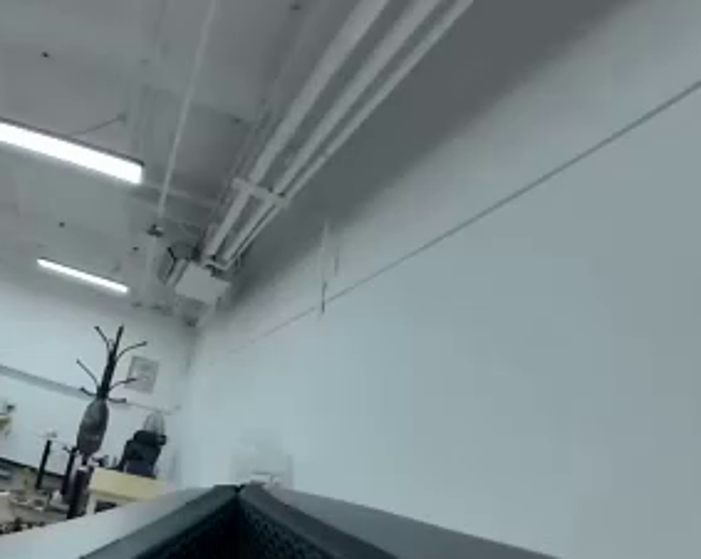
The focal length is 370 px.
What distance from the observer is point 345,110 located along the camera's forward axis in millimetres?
1648

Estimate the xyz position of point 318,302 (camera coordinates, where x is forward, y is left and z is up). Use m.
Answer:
(2.277, 0.192, -0.143)

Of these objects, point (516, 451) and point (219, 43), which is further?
point (219, 43)

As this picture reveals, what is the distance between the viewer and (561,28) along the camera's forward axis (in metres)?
1.244

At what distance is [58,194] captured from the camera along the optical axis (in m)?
3.294

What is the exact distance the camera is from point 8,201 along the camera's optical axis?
3.337 metres

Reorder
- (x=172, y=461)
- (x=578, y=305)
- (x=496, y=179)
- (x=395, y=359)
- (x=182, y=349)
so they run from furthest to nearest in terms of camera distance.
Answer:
(x=182, y=349) → (x=172, y=461) → (x=395, y=359) → (x=496, y=179) → (x=578, y=305)

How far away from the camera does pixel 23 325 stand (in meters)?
4.114

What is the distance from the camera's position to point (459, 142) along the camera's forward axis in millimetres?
1603

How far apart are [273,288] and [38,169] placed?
2848 millimetres

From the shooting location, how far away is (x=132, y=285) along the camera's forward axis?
4949 millimetres

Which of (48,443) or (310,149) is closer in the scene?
(310,149)

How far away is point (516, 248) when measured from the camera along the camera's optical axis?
1189mm

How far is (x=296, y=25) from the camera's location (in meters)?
2.231

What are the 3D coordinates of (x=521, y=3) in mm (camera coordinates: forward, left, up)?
(1463, -811, 1199)

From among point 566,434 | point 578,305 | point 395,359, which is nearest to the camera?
point 566,434

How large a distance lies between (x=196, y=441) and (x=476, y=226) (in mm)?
3715

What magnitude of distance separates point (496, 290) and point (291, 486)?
1401mm

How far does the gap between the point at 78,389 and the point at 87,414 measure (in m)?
4.073

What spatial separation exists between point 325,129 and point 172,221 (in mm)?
2514

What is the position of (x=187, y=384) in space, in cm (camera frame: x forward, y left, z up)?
(511.6, 241.5, -160.7)

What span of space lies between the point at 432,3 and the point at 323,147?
886 millimetres

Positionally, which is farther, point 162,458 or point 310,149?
point 162,458
